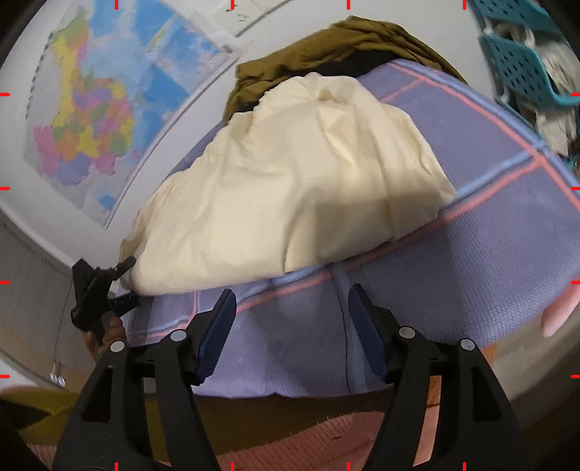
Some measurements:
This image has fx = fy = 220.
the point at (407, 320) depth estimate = 9.2 cm
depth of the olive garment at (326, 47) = 20.7 cm
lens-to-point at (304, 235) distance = 12.7 cm
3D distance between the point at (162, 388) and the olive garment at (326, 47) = 33.9 cm
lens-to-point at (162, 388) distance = 4.6 cm
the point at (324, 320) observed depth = 11.9 cm
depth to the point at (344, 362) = 9.9 cm
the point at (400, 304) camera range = 9.8 cm
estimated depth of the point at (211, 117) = 46.4 cm
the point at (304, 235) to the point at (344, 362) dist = 7.4 cm
